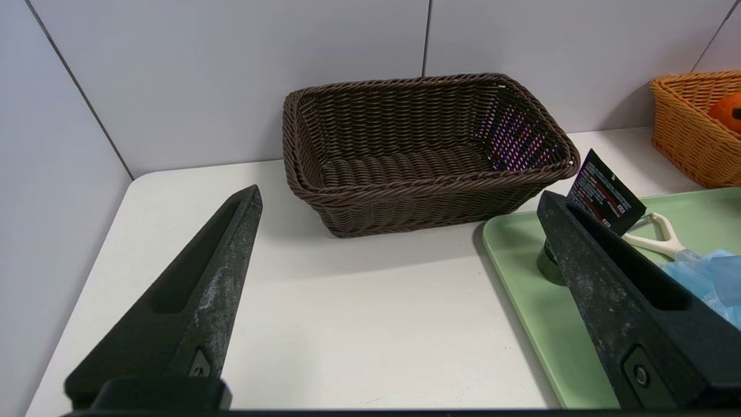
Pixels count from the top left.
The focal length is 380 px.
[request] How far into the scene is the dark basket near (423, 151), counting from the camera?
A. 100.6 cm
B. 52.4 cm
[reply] B. 52.4 cm
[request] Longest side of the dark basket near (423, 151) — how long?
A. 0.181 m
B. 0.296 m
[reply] B. 0.296 m
